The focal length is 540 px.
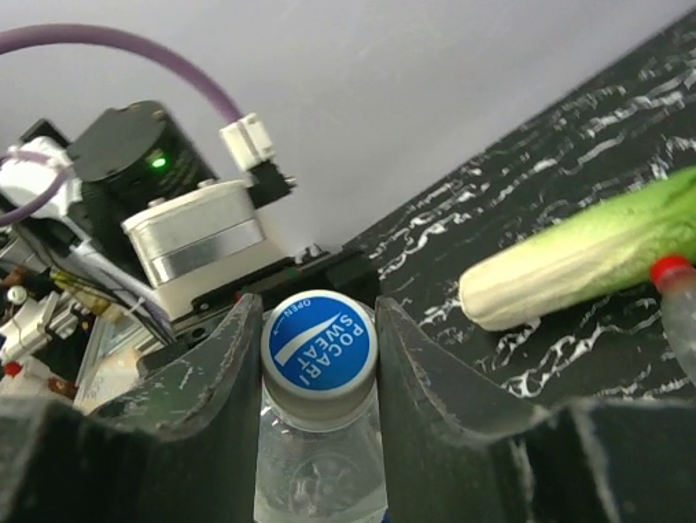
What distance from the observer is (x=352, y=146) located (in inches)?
31.70

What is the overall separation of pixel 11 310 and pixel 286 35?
3.572 feet

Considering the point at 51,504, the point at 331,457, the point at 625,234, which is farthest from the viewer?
the point at 625,234

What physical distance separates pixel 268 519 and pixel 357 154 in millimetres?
694

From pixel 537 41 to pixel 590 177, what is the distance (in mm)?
250

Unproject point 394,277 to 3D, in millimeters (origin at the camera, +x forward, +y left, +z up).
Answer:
(723, -62, -21)

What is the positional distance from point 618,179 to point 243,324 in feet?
1.975

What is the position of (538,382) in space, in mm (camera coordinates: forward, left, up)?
(506, -176, -111)

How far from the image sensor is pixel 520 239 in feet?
2.086

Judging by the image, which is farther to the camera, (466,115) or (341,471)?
(466,115)

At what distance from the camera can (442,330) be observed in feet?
2.019

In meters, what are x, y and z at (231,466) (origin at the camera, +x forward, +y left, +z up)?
(0.091, 0.020, -0.034)

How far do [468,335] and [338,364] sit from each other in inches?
19.06

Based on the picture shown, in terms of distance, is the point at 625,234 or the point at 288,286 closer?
the point at 288,286

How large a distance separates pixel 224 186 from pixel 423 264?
53.9 centimetres

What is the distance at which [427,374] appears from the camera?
0.299 feet

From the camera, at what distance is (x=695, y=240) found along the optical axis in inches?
17.87

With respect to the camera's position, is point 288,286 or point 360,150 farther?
point 360,150

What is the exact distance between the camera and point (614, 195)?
1.966ft

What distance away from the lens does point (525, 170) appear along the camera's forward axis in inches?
28.03

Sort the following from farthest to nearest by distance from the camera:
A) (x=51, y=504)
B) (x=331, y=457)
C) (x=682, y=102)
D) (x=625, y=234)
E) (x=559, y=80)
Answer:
1. (x=559, y=80)
2. (x=682, y=102)
3. (x=625, y=234)
4. (x=331, y=457)
5. (x=51, y=504)

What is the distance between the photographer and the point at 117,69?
0.695 m

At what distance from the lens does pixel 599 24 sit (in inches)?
30.00
